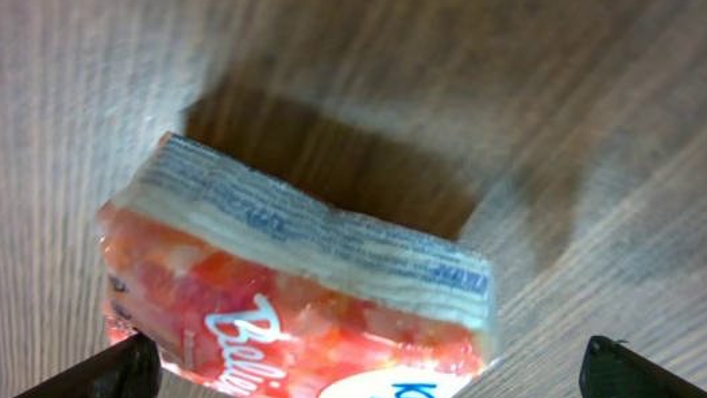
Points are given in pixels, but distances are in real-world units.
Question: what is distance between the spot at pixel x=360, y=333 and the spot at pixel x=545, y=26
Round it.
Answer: 6 centimeters.

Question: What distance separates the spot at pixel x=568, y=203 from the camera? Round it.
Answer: 9 centimeters.

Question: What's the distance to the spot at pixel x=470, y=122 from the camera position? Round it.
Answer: 8 centimeters.

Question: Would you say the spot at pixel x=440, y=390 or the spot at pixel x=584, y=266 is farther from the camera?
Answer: The spot at pixel x=584, y=266.

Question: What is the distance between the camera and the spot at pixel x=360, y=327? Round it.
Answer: 7 centimeters.

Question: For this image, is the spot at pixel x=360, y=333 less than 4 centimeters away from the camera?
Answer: No.

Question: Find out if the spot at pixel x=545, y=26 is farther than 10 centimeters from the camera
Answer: No.

